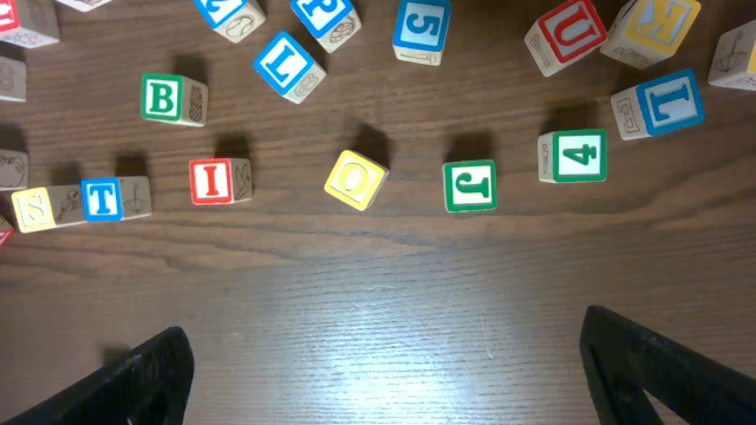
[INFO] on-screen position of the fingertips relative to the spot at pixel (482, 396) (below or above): above
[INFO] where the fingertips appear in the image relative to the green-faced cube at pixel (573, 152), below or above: below
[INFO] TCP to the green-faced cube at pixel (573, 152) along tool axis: 14 cm
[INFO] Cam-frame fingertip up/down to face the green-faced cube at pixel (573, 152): up
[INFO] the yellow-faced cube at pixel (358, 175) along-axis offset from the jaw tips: 15 cm
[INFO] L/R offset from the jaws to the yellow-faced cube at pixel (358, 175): 1 cm to the left
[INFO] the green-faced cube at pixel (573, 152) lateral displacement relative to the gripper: 11 cm to the right
